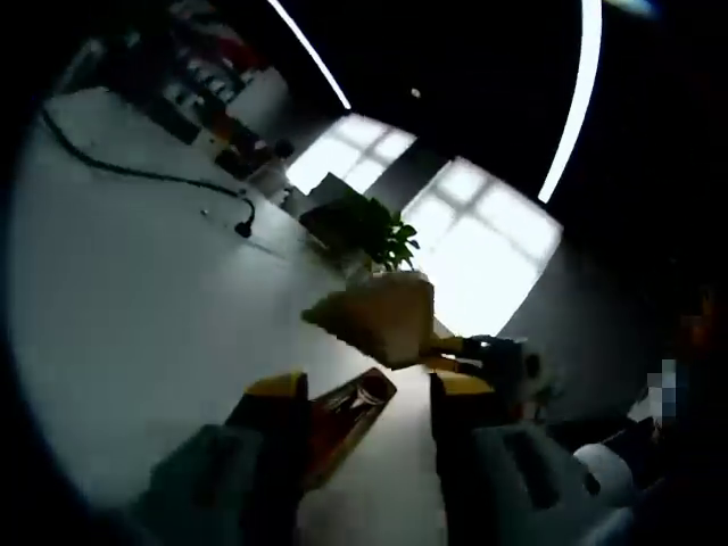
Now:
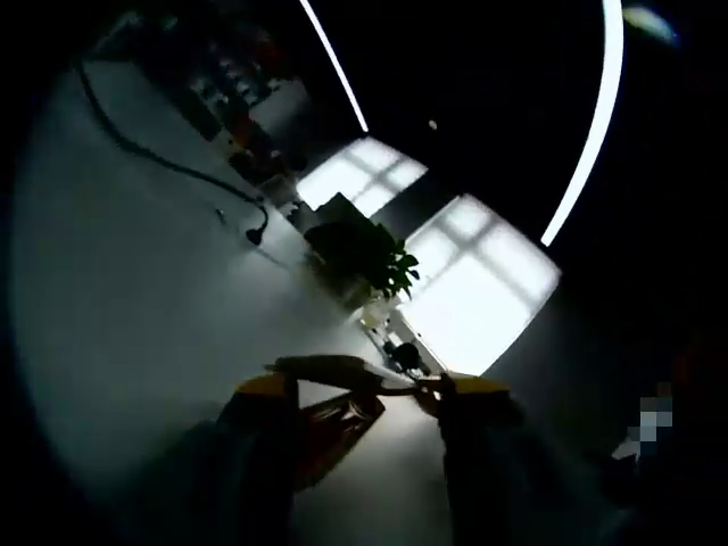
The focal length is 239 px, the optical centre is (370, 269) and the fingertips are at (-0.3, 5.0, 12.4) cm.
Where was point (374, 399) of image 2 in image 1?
[385, 381]
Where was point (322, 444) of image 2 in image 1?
[332, 436]
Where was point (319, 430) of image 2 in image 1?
[329, 421]
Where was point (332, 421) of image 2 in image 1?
[343, 409]
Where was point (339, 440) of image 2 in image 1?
[350, 430]
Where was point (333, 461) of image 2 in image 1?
[345, 454]
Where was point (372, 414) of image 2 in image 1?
[383, 398]
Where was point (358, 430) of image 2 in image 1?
[370, 416]
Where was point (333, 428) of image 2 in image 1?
[344, 417]
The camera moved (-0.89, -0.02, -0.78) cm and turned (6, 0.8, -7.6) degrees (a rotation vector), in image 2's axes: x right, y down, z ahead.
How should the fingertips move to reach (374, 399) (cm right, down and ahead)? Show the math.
In image 1: (385, 381)
Lens distortion: too large to triangulate
Estimated depth ≈ 27.9 cm
Right of the camera ≈ 0.5 cm
Down from the camera ≈ 17.1 cm
From the fingertips = (right, down, depth) - fingertips = (0.5, 17.1, 27.9) - (-0.3, 5.0, 12.4) = (0.8, 12.1, 15.5) cm
Would closing now pinch that exact spot? no
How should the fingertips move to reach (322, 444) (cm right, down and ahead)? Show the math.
In image 1: (332, 436)
Lens distortion: too large to triangulate
Estimated depth ≈ 15.1 cm
Right of the camera ≈ -3.9 cm
Down from the camera ≈ 14.0 cm
From the fingertips = (right, down, depth) - fingertips = (-3.9, 14.0, 15.1) - (-0.3, 5.0, 12.4) = (-3.6, 9.0, 2.7) cm
Would closing now pinch that exact spot? no
